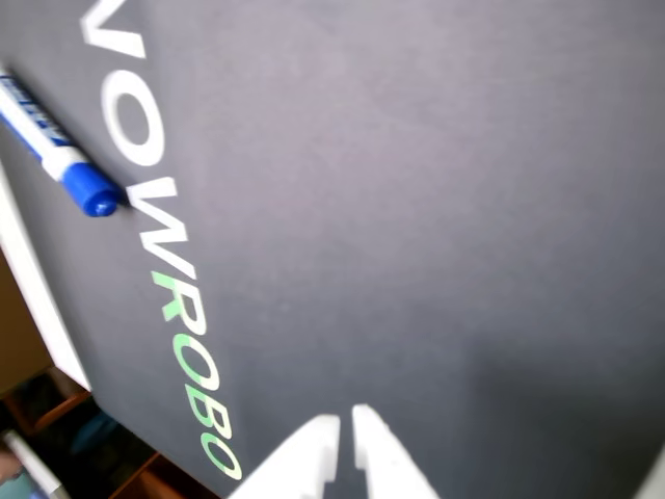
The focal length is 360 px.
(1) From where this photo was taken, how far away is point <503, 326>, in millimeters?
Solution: Depth: 100 millimeters.
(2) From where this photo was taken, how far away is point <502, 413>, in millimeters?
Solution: Depth: 112 millimeters.
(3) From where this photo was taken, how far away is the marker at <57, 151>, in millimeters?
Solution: Depth: 174 millimeters.
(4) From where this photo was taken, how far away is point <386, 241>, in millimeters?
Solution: Depth: 109 millimeters.
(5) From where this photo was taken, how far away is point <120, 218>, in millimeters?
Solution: Depth: 191 millimeters.
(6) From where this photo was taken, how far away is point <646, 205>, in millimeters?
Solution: Depth: 73 millimeters.
